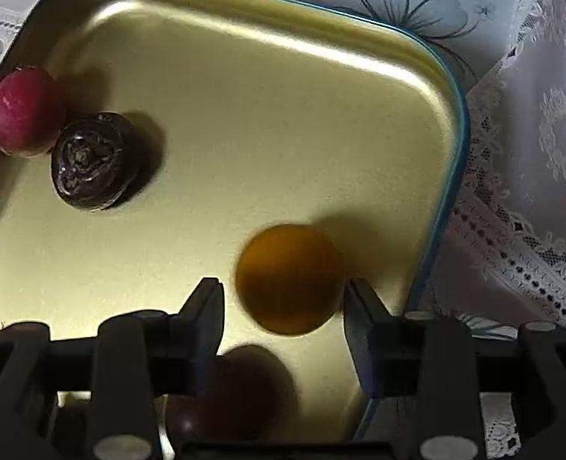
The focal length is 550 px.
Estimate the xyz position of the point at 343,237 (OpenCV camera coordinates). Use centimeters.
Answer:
(2.3, 0.3, 20.9)

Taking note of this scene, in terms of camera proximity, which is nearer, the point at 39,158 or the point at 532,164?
the point at 532,164

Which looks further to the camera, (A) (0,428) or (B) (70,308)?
(B) (70,308)

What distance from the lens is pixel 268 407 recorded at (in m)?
0.202

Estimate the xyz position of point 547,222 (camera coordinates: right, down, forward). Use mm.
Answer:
(110, 0, 213)

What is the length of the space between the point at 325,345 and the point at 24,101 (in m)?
0.161

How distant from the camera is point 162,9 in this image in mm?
239

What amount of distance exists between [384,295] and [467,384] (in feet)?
0.409

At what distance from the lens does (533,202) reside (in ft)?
0.699

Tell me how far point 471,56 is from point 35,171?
214mm

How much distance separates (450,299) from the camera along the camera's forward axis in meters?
0.214

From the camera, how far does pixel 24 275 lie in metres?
0.241

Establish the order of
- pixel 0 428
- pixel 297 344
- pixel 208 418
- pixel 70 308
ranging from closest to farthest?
pixel 0 428, pixel 208 418, pixel 297 344, pixel 70 308

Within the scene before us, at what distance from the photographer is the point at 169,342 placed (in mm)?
100

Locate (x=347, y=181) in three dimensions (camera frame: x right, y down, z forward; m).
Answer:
(0.025, -0.019, 0.211)

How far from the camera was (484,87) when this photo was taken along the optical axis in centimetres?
21.5

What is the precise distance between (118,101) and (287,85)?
0.262 feet

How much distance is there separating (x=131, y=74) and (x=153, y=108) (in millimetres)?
22

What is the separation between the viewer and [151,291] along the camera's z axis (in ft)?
0.740

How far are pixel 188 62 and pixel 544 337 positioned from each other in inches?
7.72

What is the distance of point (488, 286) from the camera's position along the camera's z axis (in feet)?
0.715

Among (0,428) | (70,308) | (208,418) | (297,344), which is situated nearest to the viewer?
(0,428)

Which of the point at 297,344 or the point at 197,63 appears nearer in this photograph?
the point at 297,344
